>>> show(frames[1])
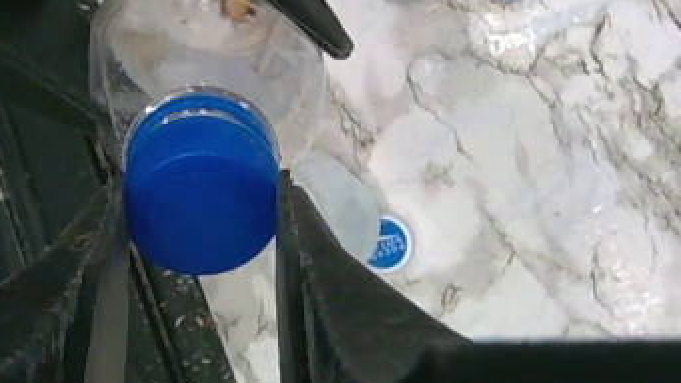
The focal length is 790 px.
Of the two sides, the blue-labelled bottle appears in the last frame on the left.
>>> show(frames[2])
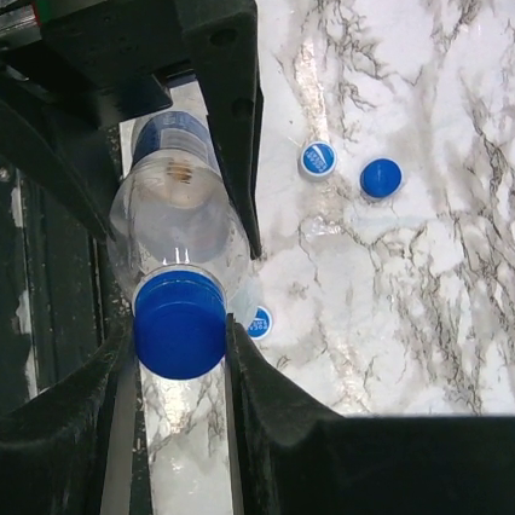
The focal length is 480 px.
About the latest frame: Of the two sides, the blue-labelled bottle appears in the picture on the left.
